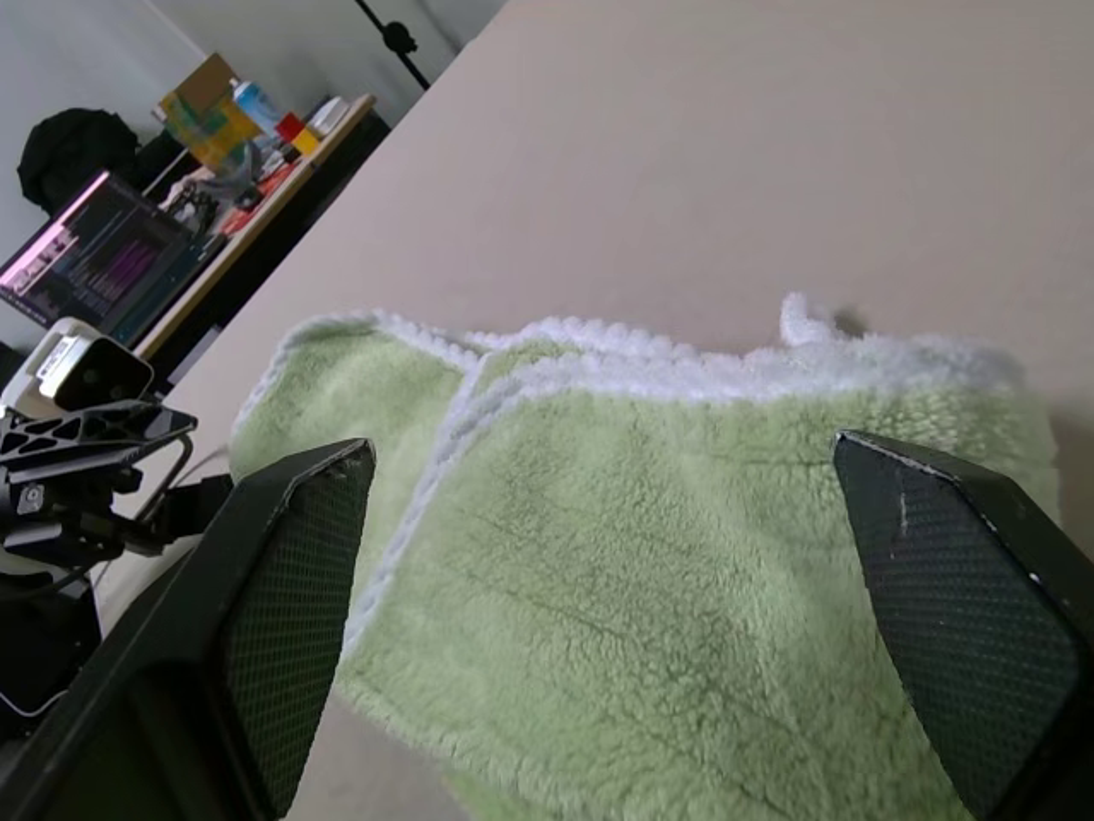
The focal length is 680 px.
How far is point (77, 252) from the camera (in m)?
1.114
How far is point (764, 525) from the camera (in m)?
0.116
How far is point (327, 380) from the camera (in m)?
0.303
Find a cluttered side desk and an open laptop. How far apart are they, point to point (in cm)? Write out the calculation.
Cluttered side desk: at (258, 173), depth ≈ 128.0 cm
Open laptop: at (101, 252), depth ≈ 112.8 cm
Gap across the image ≈ 27.3 cm
Depth gap = 128.0 − 112.8 = 15.2 cm
Distance = √(gap across the image² + depth gap²) = √(27.3² + 15.2²) = 31.2 cm
